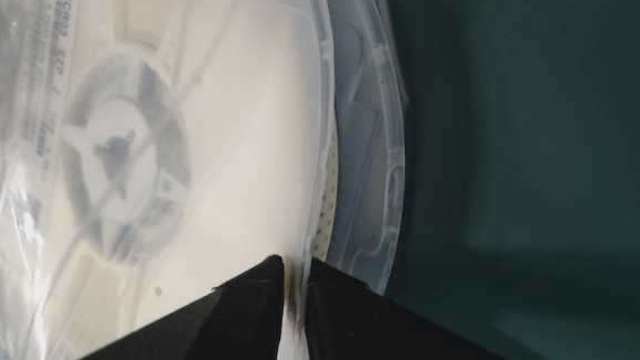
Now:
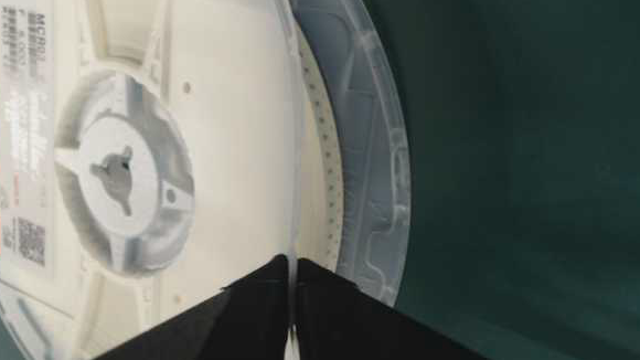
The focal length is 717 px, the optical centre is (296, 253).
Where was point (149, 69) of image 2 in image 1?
moved
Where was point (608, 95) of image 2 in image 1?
out of view
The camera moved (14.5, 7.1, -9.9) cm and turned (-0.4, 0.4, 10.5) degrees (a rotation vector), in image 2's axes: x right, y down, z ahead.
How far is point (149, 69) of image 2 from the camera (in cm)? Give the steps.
Match in image 1: it moved, so can't triangulate
Estimated depth ≈ 19.0 cm
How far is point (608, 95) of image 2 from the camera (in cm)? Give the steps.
Match in image 1: out of view, so can't triangulate
Estimated depth ≈ 13.3 cm
